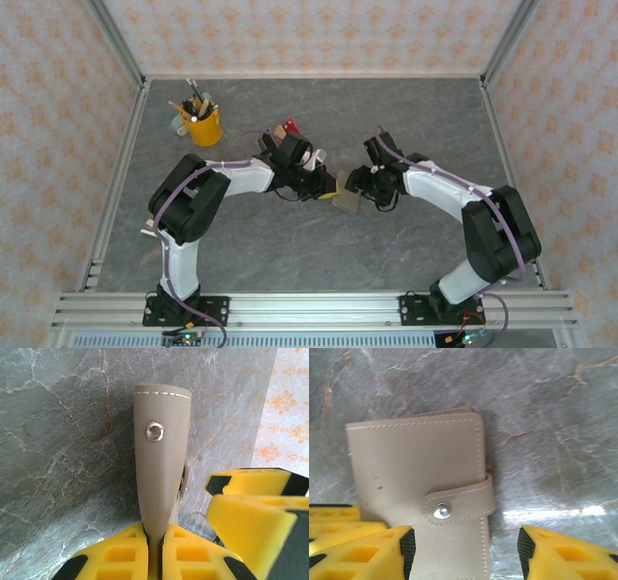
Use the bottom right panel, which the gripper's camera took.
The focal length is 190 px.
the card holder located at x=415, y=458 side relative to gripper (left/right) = left
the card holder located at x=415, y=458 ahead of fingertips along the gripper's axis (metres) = 0.028
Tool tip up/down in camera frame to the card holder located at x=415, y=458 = up
